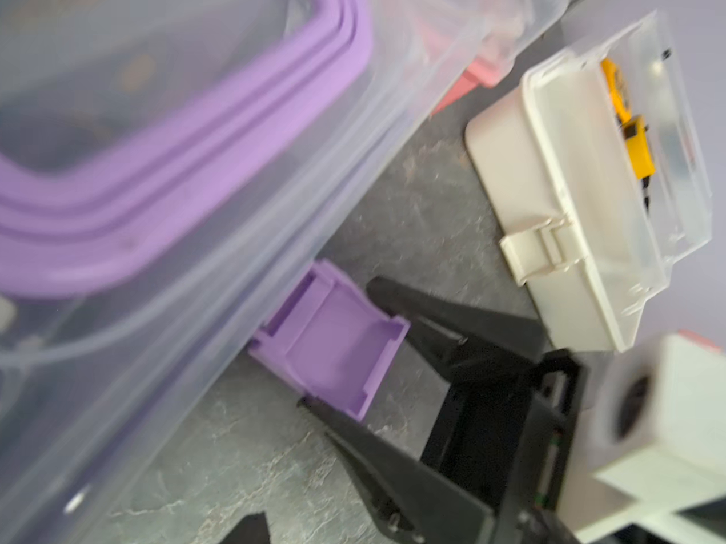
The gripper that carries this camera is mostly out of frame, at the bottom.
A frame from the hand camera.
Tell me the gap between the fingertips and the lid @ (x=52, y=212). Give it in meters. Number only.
0.093
